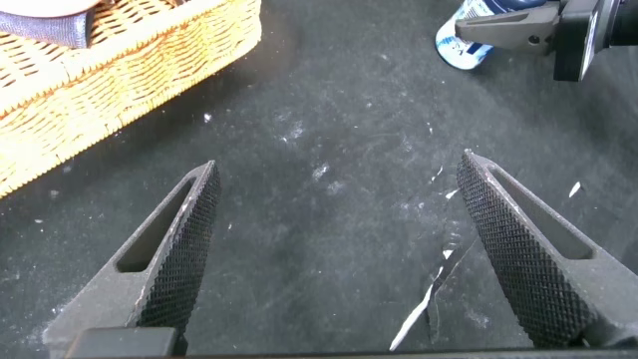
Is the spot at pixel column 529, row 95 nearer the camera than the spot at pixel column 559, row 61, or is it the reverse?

The spot at pixel column 559, row 61

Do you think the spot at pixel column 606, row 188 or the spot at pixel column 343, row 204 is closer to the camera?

The spot at pixel column 343, row 204

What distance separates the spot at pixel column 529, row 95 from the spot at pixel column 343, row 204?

22.7 centimeters

